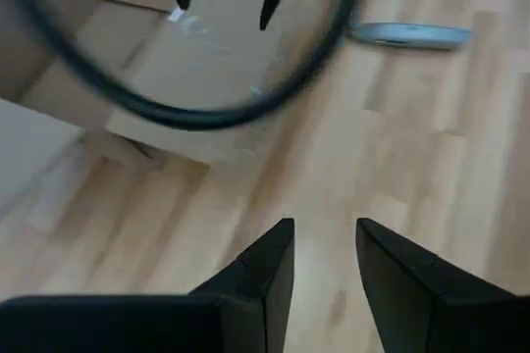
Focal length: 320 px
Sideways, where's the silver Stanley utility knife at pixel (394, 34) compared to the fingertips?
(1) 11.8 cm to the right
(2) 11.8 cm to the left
1
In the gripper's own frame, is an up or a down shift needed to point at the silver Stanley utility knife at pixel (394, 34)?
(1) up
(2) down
1
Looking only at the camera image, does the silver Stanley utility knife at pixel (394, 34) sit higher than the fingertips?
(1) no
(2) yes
2
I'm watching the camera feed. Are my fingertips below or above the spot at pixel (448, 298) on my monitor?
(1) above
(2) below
1
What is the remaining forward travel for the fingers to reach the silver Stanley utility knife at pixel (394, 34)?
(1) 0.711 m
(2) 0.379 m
2
